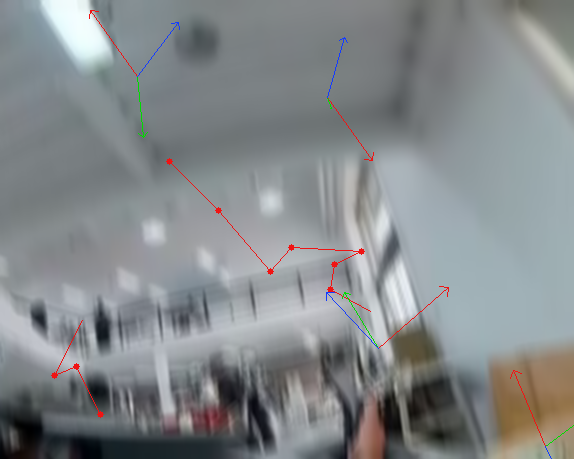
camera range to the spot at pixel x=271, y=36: 1.76 metres
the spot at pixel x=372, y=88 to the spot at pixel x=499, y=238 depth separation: 0.77 metres
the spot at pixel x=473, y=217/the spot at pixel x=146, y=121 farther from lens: The spot at pixel x=146, y=121
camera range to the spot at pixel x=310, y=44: 1.84 metres
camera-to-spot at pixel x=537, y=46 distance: 1.04 metres
